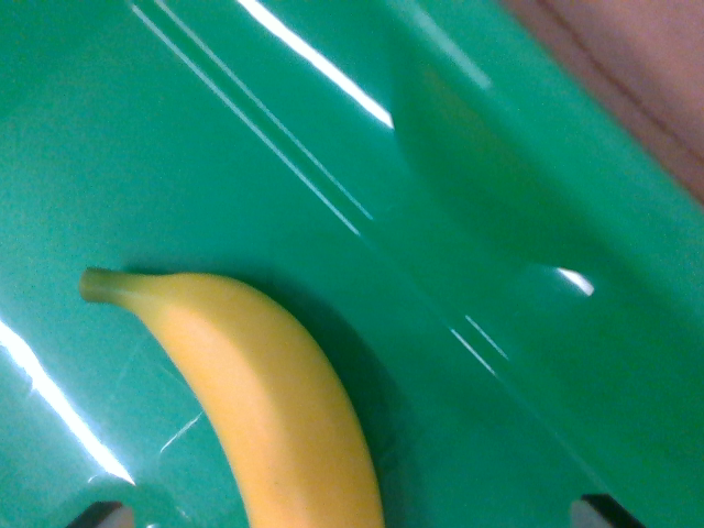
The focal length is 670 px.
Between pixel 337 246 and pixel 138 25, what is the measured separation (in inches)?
3.67

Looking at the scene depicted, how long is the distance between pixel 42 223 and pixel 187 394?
0.071 m

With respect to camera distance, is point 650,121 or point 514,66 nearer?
point 514,66

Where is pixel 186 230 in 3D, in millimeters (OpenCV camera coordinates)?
(-54, -13, 214)

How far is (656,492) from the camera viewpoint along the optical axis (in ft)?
0.690

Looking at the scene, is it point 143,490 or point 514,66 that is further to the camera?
point 143,490

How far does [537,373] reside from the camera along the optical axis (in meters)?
0.212

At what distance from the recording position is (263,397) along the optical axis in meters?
0.179

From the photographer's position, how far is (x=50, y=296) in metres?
0.215

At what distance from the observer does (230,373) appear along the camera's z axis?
180mm

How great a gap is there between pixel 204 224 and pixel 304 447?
0.259ft

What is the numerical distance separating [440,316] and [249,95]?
0.092 m

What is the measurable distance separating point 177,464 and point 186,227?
0.076 metres

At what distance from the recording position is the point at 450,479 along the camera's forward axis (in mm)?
213

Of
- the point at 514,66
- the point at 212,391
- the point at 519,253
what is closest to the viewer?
the point at 514,66

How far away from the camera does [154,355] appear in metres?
0.214

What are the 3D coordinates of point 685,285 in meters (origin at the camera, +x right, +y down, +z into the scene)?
(0.043, 0.002, 0.089)

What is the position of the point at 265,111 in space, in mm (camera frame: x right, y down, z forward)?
(-29, -50, 211)

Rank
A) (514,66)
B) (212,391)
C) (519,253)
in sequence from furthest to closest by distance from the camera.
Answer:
(519,253)
(212,391)
(514,66)

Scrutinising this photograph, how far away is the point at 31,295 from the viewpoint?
0.215m

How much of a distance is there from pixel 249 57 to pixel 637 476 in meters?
0.177

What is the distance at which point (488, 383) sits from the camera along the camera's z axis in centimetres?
21.3
